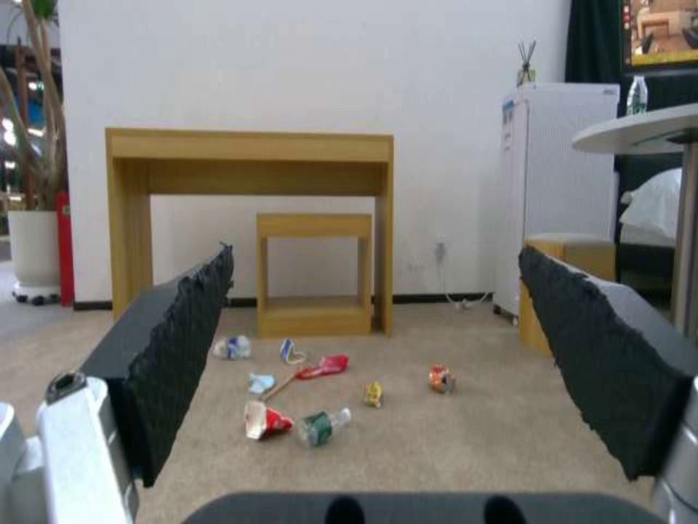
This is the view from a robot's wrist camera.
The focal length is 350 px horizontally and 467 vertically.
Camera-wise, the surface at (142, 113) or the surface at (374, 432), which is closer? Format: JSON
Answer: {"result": "surface at (374, 432)"}
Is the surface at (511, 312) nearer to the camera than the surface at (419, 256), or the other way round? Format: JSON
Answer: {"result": "surface at (511, 312)"}
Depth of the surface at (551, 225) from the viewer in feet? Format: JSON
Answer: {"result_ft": 6.3}
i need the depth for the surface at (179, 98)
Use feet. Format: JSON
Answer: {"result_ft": 7.2}
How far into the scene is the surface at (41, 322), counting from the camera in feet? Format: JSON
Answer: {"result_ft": 6.4}
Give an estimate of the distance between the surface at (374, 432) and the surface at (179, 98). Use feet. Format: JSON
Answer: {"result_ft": 6.5}
